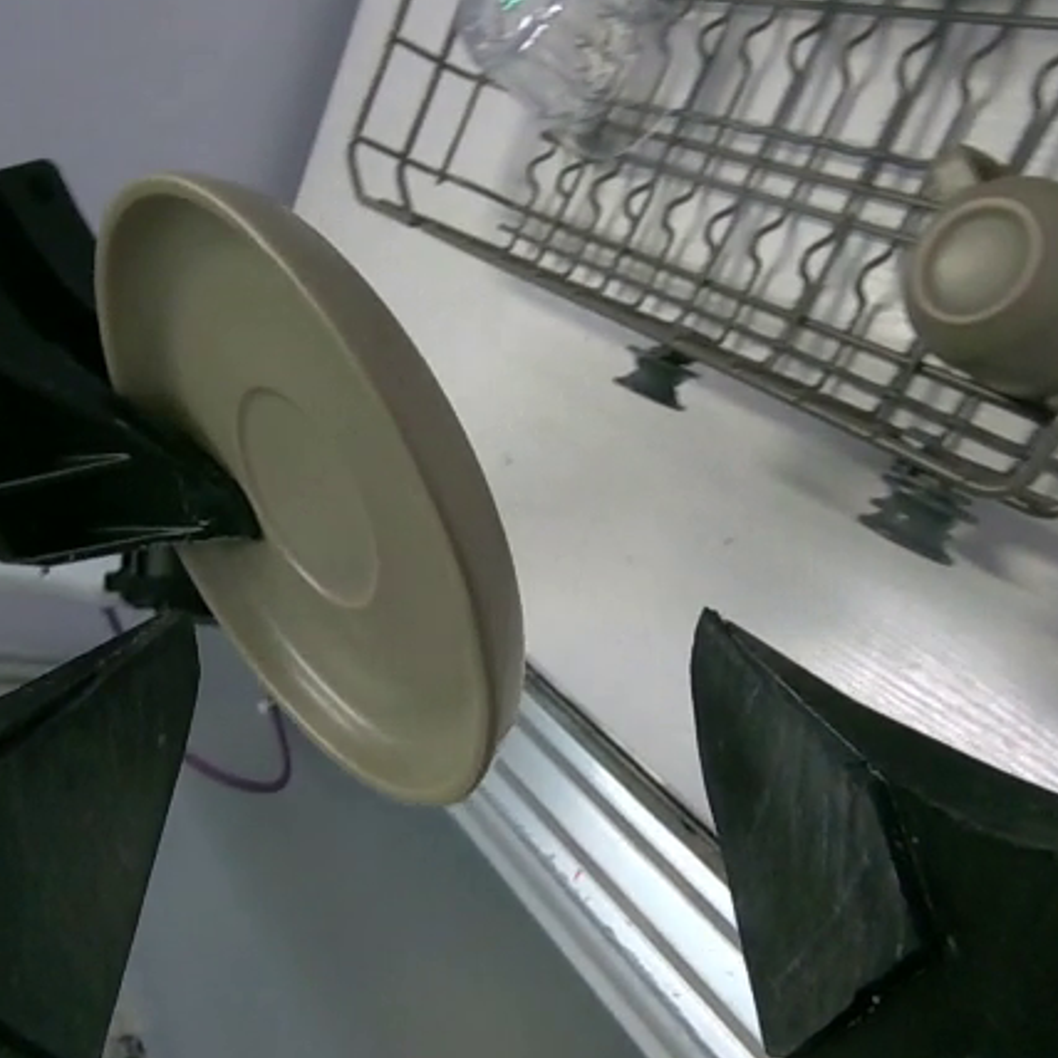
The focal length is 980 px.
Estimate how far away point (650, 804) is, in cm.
44.3
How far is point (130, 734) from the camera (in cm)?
11.8
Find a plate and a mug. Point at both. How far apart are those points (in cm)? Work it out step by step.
Plate: pixel (370, 608), depth ≈ 21.8 cm
Mug: pixel (1027, 266), depth ≈ 28.3 cm
Gap in the image plane ≈ 20.7 cm
Depth gap = 28.3 − 21.8 = 6.5 cm
Distance = √(gap in the image plane² + depth gap²) = √(20.7² + 6.5²) = 21.7 cm
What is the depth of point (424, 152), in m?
0.676
